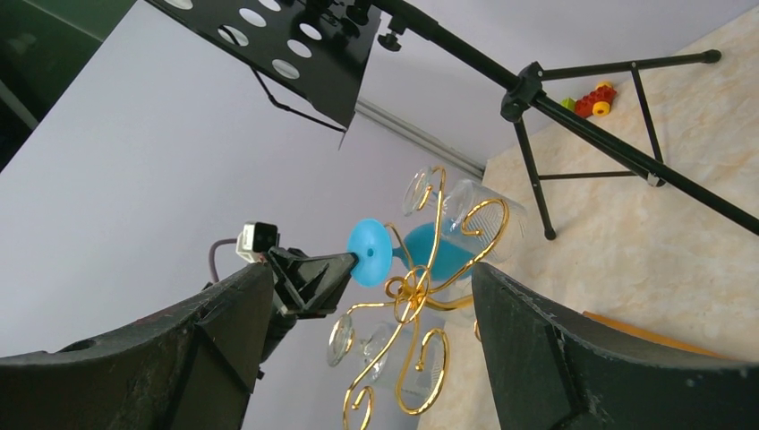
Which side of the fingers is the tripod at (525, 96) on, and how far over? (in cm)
17.0 to the right
